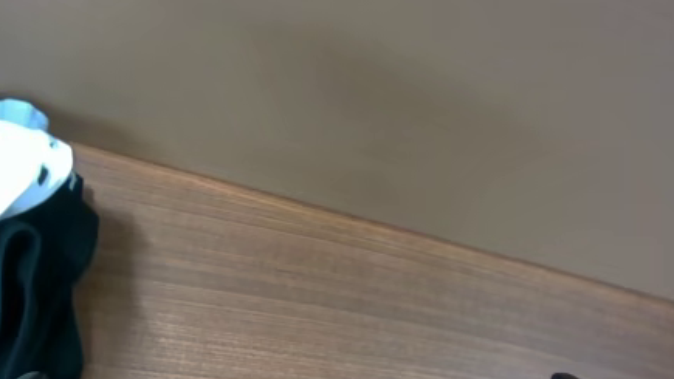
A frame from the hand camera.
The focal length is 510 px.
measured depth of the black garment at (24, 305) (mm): 258
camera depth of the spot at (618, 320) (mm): 574
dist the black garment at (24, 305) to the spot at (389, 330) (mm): 307
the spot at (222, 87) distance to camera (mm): 351
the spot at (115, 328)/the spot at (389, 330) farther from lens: spot at (389, 330)
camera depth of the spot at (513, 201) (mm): 453
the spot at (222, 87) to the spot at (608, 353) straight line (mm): 487
